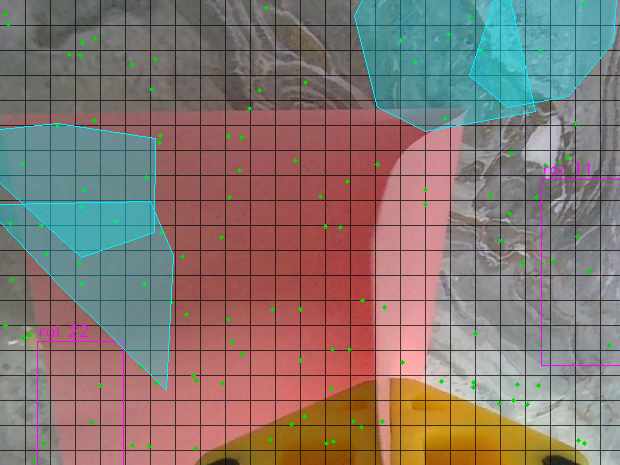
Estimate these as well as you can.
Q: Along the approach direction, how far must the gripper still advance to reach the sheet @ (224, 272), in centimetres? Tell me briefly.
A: Still 1.5 cm.
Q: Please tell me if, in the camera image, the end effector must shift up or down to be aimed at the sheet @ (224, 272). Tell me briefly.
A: Move the hand up.
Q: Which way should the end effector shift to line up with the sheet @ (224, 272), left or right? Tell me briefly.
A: Left.
